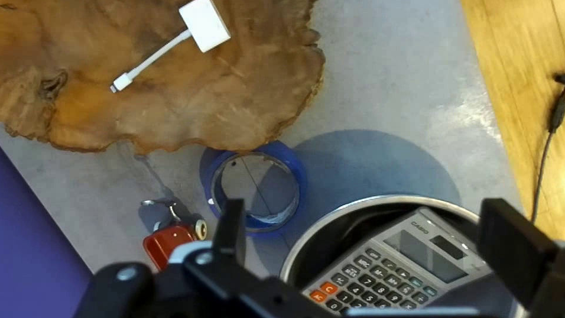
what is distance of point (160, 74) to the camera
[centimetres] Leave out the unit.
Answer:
37.9
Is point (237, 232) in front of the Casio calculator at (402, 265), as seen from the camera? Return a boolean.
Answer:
true
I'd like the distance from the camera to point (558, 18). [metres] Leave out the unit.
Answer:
1.077
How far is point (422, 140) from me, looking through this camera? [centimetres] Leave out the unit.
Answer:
38.8
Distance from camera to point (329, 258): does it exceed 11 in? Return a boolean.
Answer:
true
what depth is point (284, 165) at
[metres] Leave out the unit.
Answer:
0.384
